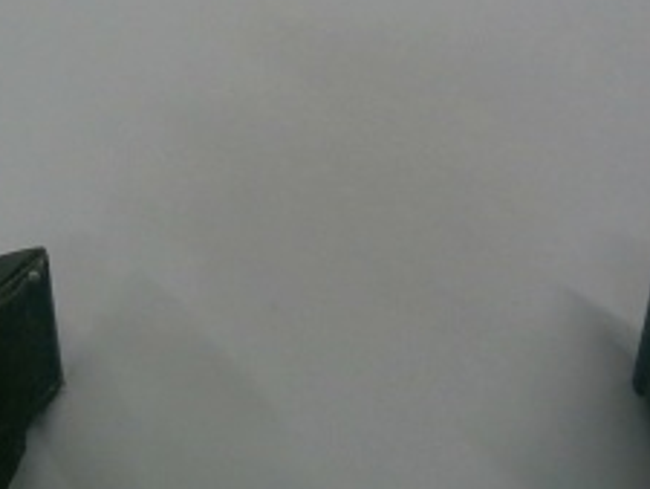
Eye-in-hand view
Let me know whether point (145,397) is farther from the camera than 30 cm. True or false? false
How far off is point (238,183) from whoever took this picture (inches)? 5.1 in
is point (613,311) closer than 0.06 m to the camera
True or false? false
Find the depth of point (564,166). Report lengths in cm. 13.8 cm
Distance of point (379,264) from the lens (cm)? 12.5 cm
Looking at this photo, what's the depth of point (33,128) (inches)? 5.2 in
